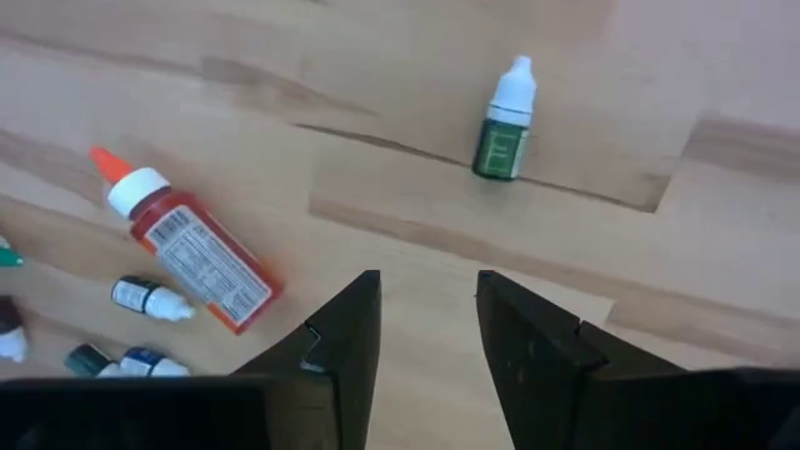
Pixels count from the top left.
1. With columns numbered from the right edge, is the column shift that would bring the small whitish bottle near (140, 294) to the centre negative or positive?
negative
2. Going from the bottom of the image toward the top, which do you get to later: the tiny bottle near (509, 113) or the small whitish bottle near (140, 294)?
the tiny bottle
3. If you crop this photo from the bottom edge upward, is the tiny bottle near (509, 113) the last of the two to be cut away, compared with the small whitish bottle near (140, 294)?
yes
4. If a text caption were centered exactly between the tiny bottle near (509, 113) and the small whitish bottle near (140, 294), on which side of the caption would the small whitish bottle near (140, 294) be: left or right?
left
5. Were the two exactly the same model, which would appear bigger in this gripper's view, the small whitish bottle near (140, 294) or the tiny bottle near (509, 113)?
the tiny bottle
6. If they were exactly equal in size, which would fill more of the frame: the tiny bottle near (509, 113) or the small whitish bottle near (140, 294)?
the tiny bottle
